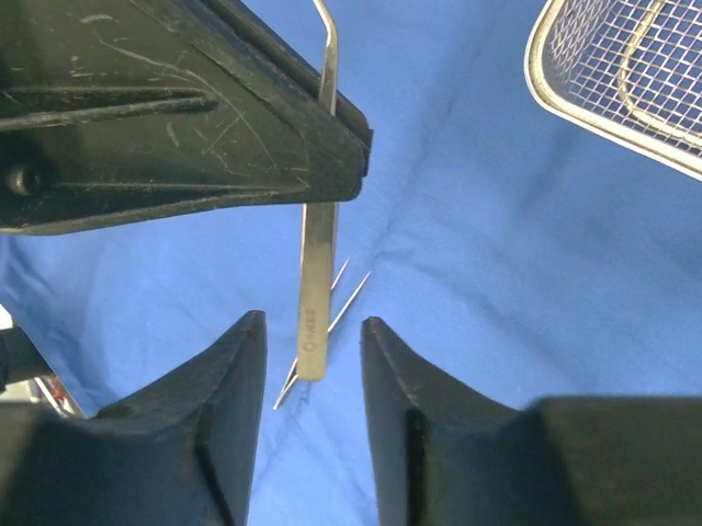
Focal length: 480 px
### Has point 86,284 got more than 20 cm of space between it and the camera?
yes

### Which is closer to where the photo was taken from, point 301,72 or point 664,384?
point 301,72

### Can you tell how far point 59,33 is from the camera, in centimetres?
8.2

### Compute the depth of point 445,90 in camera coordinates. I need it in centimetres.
28.3

